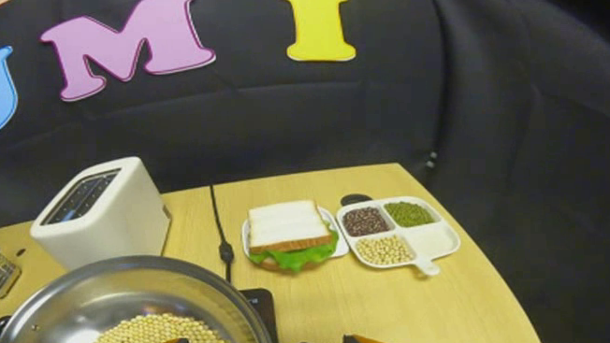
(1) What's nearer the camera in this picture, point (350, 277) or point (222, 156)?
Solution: Point (350, 277)
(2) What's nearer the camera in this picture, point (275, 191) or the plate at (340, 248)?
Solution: The plate at (340, 248)
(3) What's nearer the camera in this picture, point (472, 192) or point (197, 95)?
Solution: Point (197, 95)
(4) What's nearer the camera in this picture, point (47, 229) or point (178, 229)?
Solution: Point (47, 229)
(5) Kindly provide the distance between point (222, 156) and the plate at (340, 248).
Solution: Approx. 0.389 m
